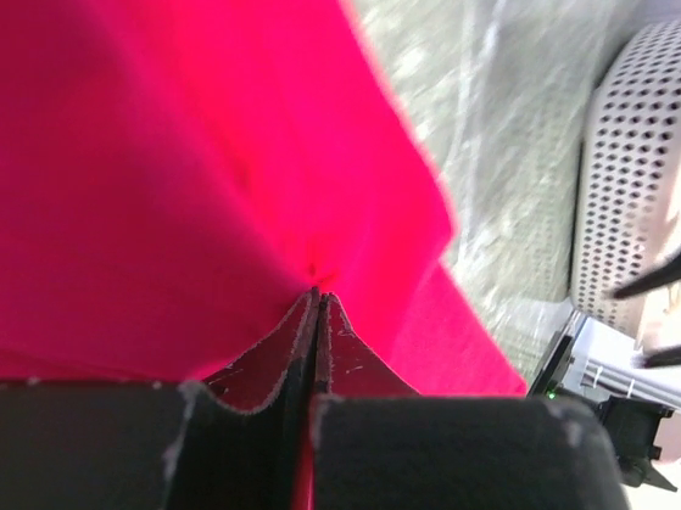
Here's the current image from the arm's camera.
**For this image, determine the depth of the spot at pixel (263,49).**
That's 135 millimetres.

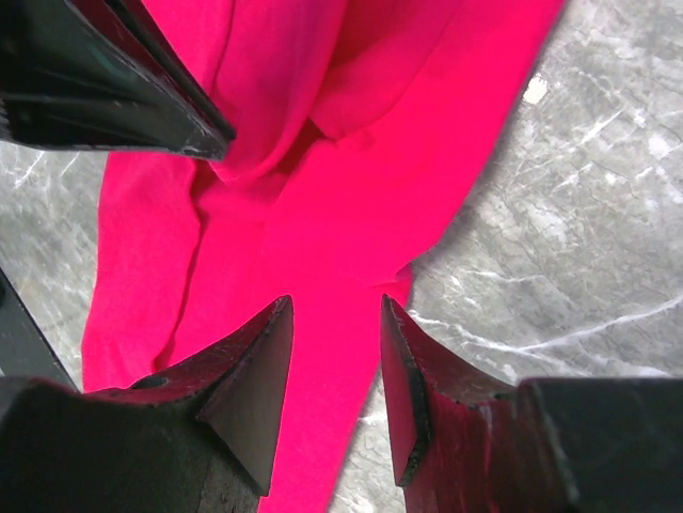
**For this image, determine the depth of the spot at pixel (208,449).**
That's 64 millimetres.

